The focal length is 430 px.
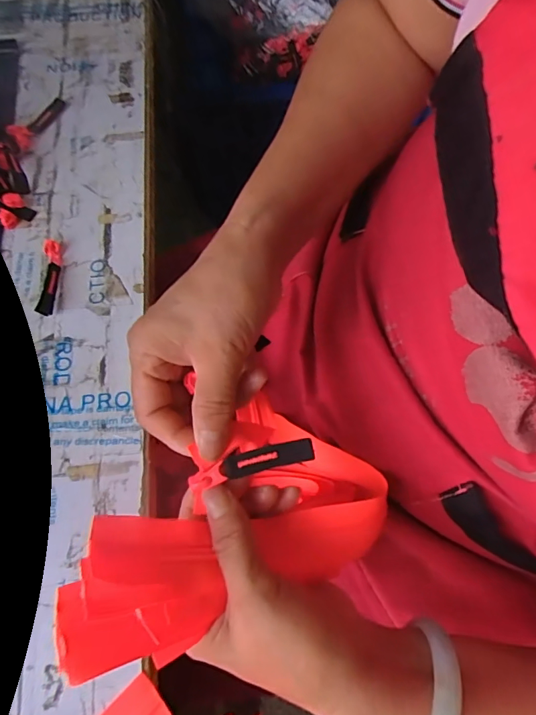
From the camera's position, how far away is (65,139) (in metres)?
0.417

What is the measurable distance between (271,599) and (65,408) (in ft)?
0.715

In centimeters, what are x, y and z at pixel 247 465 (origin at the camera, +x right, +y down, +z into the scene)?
(-1.1, 5.7, 22.7)

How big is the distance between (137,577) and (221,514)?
1.87 inches

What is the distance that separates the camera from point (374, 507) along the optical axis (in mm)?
256

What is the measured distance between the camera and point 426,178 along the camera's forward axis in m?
0.247

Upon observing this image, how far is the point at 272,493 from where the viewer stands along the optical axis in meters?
0.236

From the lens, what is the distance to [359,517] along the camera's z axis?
0.827 feet

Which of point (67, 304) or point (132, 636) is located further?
point (67, 304)

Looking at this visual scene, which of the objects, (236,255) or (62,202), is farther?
(62,202)

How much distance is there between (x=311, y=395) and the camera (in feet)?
1.162

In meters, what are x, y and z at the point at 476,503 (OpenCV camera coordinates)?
(0.128, 0.089, 0.263)

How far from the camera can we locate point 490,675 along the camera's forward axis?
0.706 feet

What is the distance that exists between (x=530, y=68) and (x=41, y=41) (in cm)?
51.2

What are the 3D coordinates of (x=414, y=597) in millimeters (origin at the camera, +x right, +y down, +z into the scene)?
(104, 171, 306)

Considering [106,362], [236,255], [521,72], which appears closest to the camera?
[521,72]

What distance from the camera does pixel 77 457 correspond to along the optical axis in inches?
12.43

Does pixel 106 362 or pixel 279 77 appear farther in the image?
pixel 279 77

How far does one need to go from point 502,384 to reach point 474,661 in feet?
0.472

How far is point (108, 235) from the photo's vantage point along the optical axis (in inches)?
15.08

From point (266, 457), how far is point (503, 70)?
19.4 centimetres

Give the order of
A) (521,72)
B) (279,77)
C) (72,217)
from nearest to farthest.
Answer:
(521,72)
(72,217)
(279,77)

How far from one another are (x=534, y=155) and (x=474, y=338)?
8.8 cm
